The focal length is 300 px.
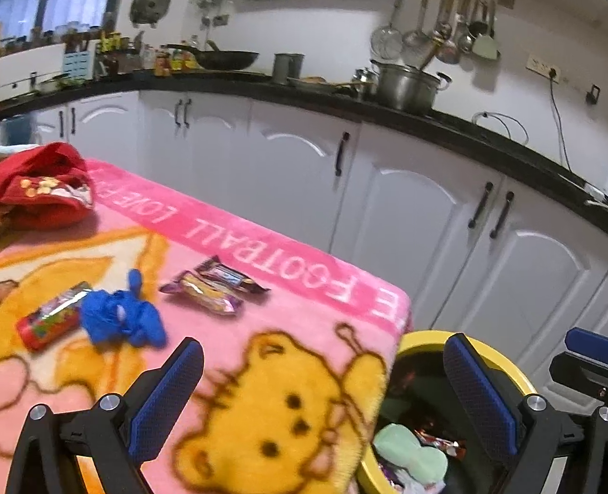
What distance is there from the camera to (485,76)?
0.874m

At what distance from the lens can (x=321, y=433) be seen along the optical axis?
0.180 metres

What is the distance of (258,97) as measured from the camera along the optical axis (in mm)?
859

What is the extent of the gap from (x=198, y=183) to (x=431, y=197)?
0.938m

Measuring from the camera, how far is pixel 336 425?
7.40 inches

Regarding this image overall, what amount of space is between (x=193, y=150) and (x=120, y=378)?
1.129 metres

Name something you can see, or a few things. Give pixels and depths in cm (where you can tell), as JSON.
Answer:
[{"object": "wall rail", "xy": [505, 1]}, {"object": "tabletop", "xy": [272, 350], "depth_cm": 24.3}]

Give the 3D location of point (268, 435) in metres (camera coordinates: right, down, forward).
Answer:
(-0.026, 0.130, 0.174)

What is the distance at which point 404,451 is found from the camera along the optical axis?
13.85 inches

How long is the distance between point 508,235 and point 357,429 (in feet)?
2.121

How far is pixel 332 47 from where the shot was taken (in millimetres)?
1169

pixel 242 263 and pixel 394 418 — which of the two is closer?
pixel 242 263

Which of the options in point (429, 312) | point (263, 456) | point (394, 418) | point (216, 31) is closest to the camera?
point (263, 456)

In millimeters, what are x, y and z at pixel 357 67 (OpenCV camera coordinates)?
(231, -821, 1149)

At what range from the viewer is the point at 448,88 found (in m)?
0.984

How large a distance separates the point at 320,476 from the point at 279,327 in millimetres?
143

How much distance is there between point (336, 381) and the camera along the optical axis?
0.224 m

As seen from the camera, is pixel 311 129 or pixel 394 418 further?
pixel 311 129
